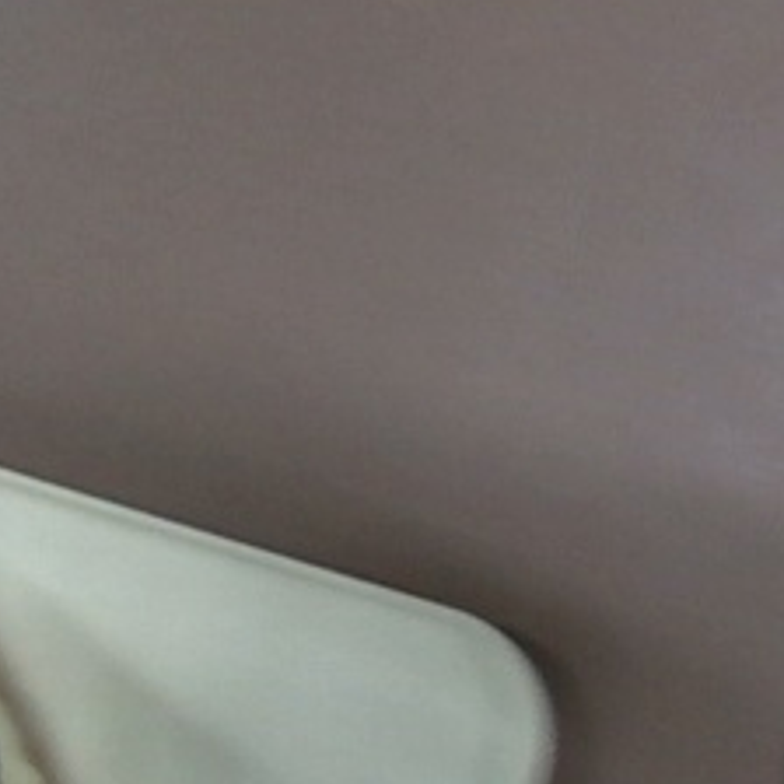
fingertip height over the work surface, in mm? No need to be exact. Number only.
233

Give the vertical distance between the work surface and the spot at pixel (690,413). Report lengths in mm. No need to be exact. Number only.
0

